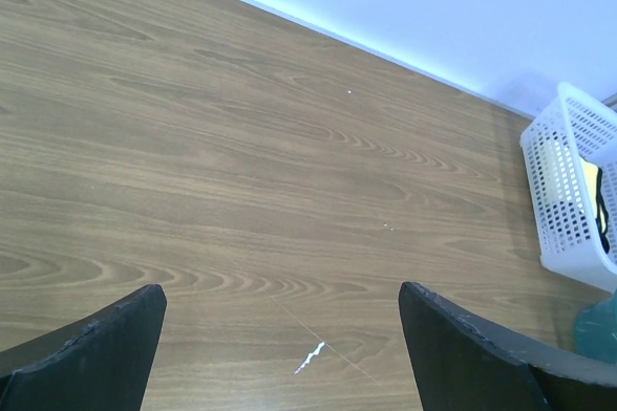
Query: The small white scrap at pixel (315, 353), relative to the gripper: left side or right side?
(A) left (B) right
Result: (B) right
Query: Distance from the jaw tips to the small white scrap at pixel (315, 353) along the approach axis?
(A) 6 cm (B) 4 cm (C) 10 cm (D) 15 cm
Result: (C) 10 cm
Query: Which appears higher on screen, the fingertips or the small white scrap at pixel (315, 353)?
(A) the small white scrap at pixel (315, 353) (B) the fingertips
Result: (B) the fingertips
